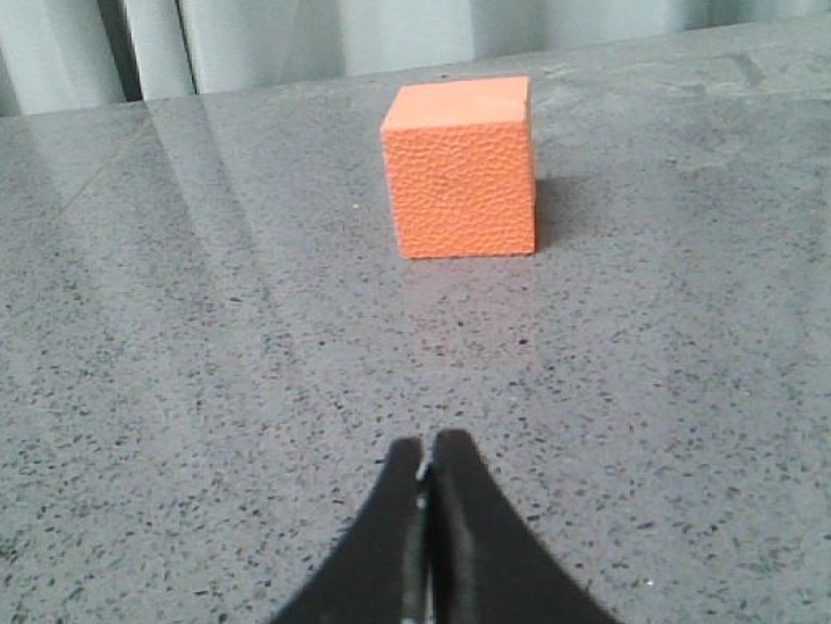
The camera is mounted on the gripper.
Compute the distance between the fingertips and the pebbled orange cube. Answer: 21 centimetres
